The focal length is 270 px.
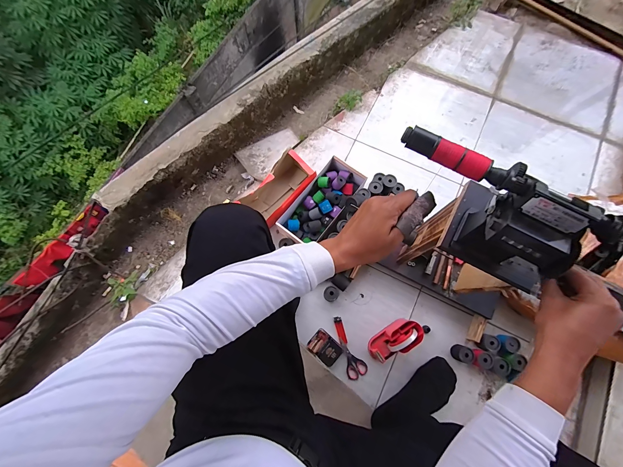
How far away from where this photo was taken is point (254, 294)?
37.0 cm

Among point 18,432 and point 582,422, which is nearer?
point 18,432

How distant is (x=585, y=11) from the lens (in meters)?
1.16

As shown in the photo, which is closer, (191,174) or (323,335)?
(323,335)

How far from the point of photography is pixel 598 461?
0.70 metres

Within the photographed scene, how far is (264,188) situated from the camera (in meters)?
0.93

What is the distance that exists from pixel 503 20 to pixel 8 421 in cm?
173.6

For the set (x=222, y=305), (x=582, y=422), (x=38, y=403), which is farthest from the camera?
(x=582, y=422)

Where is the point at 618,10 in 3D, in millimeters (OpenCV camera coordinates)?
(1294, -941, 1152)

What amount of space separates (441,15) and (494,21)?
0.21 m

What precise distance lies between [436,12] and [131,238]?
1.54 meters

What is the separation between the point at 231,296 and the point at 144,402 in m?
0.14

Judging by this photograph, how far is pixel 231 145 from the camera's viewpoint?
97.1cm

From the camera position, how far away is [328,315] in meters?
0.83

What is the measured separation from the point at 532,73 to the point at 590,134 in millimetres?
314

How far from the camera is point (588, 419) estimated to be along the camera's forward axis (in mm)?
748

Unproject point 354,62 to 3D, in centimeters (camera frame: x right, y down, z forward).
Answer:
(17.8, -70.8, 113.5)

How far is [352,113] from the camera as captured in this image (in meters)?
1.02

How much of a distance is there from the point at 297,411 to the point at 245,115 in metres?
0.85

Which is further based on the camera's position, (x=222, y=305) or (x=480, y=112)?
(x=480, y=112)

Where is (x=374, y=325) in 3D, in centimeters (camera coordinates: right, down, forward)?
(18.9, 27.8, 82.7)

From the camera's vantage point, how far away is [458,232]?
0.49 metres

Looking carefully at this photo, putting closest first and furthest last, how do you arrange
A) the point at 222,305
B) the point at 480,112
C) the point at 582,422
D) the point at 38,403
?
the point at 38,403 < the point at 222,305 < the point at 582,422 < the point at 480,112
